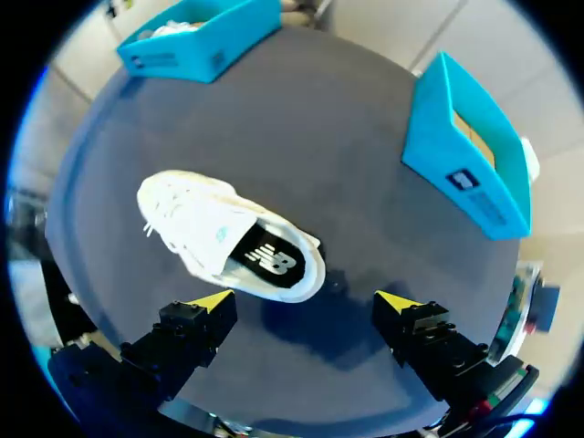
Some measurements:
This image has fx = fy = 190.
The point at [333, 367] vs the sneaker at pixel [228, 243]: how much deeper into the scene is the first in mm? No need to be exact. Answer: 108 millimetres
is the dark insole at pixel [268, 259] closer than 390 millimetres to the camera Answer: yep
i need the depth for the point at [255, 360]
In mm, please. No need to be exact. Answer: 251 millimetres
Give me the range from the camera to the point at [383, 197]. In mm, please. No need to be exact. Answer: 299 millimetres
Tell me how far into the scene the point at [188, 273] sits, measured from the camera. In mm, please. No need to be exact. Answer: 252 millimetres
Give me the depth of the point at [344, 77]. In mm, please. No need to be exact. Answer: 317 millimetres
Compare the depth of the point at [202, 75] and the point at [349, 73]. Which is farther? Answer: the point at [349, 73]
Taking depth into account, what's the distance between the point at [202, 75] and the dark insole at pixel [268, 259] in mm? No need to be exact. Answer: 381 millimetres
